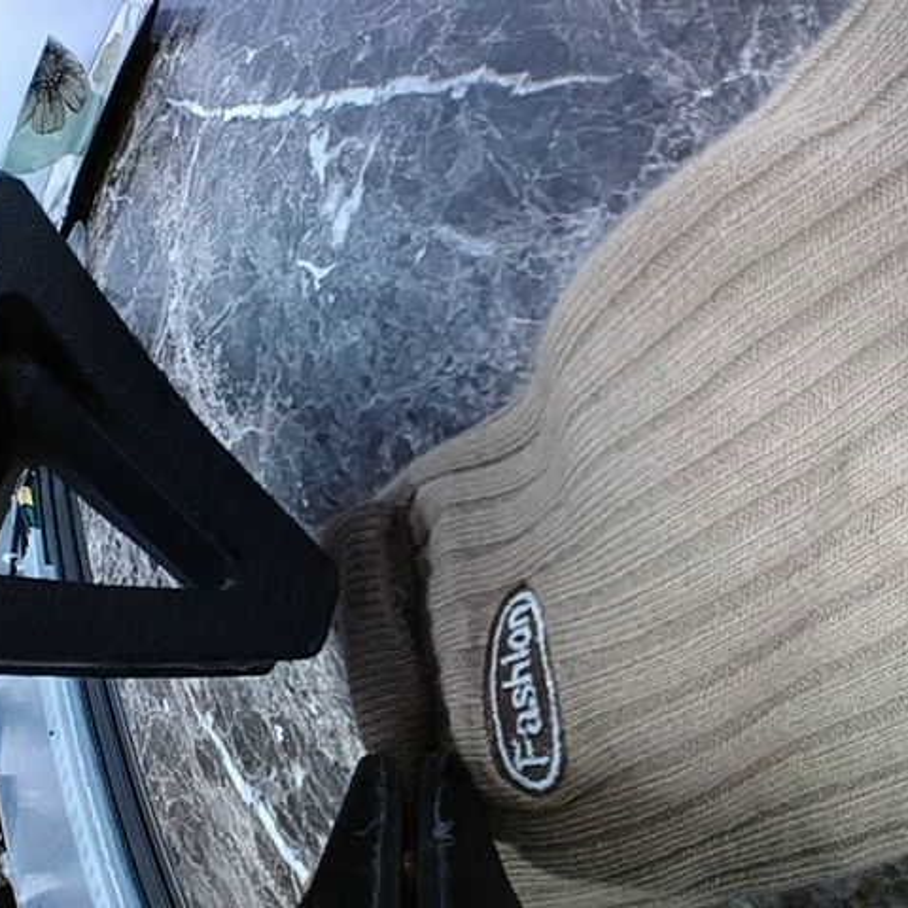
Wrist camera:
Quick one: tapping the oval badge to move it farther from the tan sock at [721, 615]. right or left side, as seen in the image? Right.
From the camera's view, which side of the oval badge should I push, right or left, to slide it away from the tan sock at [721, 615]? Right.
